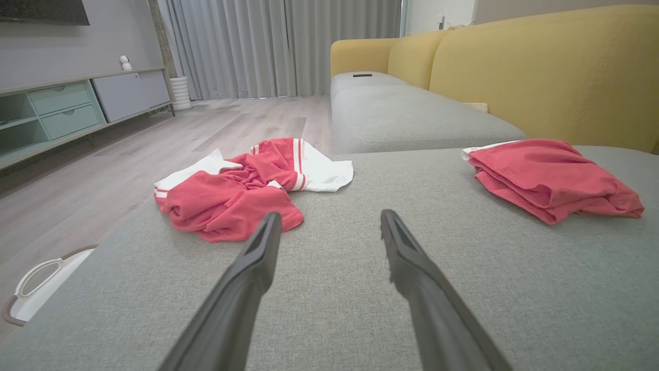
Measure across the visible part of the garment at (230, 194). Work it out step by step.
True span ≈ 27.2 cm
Edges: (160, 208), (352, 171)
Apparent span = √((352 − 160)² + (208 − 171)²) = 196 px
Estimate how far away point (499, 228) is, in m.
0.283
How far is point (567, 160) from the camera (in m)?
0.328
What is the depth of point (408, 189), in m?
0.362
